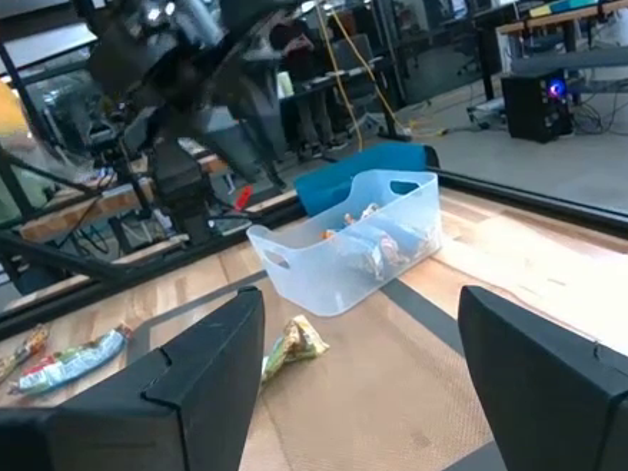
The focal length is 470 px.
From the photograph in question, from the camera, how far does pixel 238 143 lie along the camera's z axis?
0.366 meters

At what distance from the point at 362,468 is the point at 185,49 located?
30.3 cm

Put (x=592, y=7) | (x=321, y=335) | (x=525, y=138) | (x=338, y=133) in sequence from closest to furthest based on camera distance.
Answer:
1. (x=321, y=335)
2. (x=592, y=7)
3. (x=525, y=138)
4. (x=338, y=133)

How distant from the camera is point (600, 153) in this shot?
2795 mm

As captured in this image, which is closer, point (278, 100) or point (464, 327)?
point (464, 327)

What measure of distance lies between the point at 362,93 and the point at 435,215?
4.828 metres

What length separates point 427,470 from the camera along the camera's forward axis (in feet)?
0.897

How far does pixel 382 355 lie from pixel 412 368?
3.2 cm

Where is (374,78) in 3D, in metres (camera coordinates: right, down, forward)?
(0.624, -1.625, 4.774)

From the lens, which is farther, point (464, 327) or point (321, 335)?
point (321, 335)

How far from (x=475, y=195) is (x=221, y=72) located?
1.400 ft

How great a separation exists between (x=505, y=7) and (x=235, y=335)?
4.203m

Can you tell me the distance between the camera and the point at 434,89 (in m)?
5.484

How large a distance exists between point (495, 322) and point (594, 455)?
2.9 cm

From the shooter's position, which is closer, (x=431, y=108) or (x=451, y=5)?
(x=451, y=5)

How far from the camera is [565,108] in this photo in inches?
127.17

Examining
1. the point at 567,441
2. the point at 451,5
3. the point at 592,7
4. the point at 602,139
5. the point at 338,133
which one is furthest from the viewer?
the point at 338,133

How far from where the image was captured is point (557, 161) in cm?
292.0

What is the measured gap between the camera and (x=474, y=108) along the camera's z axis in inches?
171.20

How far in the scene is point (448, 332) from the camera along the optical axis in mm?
384

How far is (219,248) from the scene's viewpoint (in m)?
0.753

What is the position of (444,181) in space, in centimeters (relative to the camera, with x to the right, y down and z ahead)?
(20.0, -8.3, 70.6)

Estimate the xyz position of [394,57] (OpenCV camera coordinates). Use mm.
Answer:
(838, -1848, 4801)
